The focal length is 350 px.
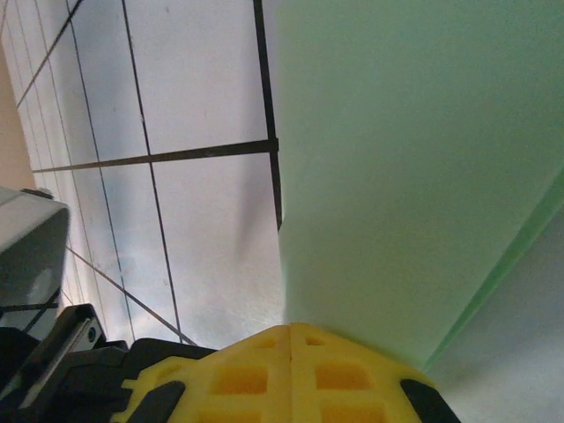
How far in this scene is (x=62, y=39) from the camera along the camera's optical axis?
263 millimetres

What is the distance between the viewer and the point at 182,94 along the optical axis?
0.141 meters

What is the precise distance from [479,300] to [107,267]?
0.304m

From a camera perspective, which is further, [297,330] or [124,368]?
[124,368]

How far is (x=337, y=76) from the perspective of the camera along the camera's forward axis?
0.269 feet

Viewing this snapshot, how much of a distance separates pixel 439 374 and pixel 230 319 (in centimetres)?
9.2

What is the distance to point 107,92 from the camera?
21.0 centimetres

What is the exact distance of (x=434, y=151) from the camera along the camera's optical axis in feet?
0.231

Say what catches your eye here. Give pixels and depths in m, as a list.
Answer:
- paper (397, 159): 0.076 m

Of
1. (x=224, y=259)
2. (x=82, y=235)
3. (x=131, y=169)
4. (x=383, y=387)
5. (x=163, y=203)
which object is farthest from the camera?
(x=82, y=235)

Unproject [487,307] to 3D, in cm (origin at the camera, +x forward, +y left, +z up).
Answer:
(6.8, -4.1, -1.8)

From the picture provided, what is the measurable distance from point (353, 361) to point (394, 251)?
2.6cm

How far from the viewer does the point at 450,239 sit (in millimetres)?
72

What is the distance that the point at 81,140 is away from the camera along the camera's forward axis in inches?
11.02

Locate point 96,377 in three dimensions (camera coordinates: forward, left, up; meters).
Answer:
(0.107, 0.057, -0.050)

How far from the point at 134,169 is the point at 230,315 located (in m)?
0.107

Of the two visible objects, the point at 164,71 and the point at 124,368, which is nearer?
the point at 124,368

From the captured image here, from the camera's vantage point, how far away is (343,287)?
9.5cm
